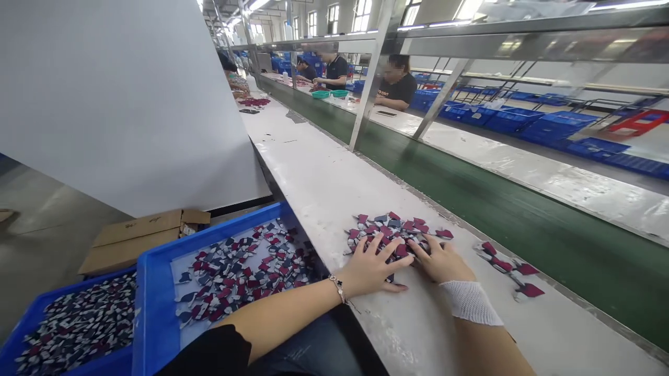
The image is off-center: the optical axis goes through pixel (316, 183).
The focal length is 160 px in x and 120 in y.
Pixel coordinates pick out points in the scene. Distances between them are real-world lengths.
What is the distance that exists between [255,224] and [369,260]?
0.50 metres

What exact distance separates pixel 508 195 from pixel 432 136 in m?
0.58

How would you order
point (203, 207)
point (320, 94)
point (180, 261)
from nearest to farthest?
1. point (180, 261)
2. point (203, 207)
3. point (320, 94)

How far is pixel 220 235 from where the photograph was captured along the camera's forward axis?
2.056 ft

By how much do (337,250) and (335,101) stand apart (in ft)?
5.67

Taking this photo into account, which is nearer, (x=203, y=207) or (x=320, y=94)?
(x=203, y=207)

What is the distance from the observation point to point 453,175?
687 millimetres

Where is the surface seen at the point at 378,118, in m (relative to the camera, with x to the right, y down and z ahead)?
(0.446, -0.629, 1.186)

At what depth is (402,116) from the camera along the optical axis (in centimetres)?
127.8

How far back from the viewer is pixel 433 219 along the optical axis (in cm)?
49.1

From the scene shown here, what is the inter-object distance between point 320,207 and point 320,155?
0.38 metres

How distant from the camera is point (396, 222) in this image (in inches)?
18.61

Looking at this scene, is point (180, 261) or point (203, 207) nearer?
point (180, 261)

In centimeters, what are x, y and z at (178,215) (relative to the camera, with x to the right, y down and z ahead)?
(-93.1, 28.0, 109.9)

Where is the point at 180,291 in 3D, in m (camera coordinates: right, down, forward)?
(-0.435, 0.457, 0.521)

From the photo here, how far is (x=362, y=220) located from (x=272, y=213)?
38.3cm

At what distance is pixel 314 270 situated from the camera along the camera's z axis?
0.56 meters

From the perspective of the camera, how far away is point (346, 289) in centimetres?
31.3

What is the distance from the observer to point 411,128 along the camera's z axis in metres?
1.04

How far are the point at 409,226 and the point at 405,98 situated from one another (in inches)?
75.23

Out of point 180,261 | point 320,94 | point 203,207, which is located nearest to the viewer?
point 180,261

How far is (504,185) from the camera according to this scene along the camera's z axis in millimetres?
672
